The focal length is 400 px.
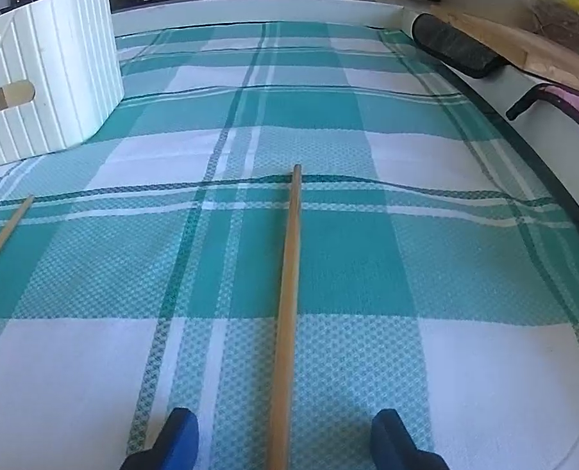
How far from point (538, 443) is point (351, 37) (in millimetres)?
577

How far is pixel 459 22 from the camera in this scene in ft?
1.256

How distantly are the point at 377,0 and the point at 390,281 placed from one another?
2.167 feet

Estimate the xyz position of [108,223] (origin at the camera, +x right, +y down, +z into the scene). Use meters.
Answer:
(-0.095, -0.009, 0.193)

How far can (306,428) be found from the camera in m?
0.112

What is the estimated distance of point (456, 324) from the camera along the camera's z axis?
0.143 m

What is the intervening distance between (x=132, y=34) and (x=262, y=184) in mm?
580

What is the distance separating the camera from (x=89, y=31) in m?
0.253

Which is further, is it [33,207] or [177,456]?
[33,207]

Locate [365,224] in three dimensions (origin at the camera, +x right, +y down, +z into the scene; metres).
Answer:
(0.037, -0.006, 0.190)

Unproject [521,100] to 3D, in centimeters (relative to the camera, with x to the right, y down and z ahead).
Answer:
(16.5, -10.6, 23.9)

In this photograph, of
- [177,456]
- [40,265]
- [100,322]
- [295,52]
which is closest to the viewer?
[177,456]

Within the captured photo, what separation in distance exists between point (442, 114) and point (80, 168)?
283 mm

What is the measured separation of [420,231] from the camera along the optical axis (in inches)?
7.35

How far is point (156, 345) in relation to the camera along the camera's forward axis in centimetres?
13.5

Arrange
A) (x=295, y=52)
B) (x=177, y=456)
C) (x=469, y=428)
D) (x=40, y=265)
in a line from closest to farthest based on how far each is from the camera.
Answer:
(x=177, y=456), (x=469, y=428), (x=40, y=265), (x=295, y=52)

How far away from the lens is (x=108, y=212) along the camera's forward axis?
0.657 ft

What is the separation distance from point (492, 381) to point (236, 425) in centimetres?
9.3

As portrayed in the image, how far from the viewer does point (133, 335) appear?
0.139 metres

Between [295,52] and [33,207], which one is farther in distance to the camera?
[295,52]

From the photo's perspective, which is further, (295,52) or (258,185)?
(295,52)

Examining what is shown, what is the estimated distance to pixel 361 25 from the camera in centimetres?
60.1

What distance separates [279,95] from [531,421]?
0.986ft
